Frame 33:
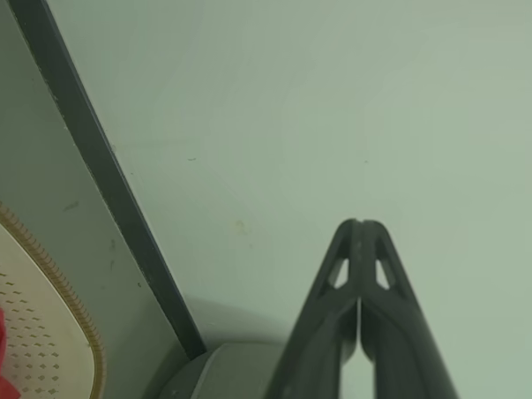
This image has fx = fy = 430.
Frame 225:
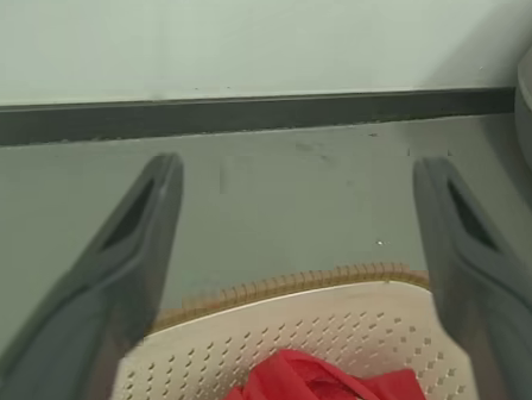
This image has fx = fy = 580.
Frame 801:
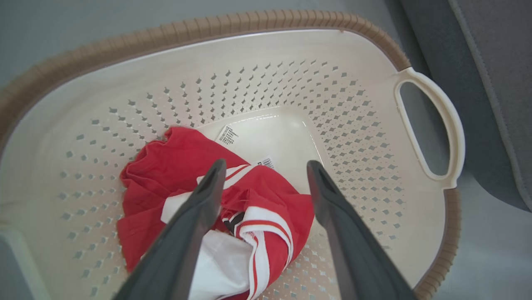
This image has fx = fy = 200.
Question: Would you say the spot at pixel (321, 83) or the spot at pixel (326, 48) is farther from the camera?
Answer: the spot at pixel (321, 83)

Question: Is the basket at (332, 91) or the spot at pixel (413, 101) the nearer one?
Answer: the basket at (332, 91)

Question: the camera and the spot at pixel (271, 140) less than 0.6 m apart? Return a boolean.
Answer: true

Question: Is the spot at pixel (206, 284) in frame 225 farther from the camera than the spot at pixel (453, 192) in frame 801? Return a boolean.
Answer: true

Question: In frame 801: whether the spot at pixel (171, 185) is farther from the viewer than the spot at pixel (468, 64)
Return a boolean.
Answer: false

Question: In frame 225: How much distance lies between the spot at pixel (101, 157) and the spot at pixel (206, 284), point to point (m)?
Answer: approximately 0.168 m

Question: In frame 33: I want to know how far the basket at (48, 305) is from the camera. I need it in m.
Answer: approximately 0.486 m

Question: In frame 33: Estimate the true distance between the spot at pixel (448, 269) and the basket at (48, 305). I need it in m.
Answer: approximately 0.545 m

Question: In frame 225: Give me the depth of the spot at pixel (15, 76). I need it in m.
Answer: approximately 0.500 m

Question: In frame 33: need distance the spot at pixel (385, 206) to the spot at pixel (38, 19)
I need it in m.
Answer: approximately 0.523 m

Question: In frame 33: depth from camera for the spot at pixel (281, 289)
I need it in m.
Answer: approximately 0.766 m

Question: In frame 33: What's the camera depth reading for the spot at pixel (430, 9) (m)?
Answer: approximately 0.476 m

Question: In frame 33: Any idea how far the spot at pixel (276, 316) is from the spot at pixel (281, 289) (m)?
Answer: approximately 0.072 m

